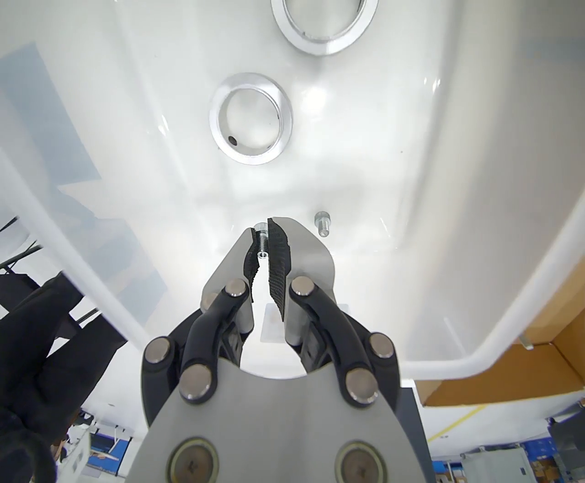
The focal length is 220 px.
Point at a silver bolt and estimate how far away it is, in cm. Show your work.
Position in the image: (321, 218)
Endpoints: (322, 211), (322, 237)
Apparent size = 237 − 211 = 26 px
Real size ≈ 2.0 cm
Distance from the camera = focal length × real size ÷ apparent size = 220 × 2.0 ÷ 26 = 16.9 cm
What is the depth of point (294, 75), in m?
0.122
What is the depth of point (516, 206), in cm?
8.9
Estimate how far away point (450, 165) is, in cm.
14.2
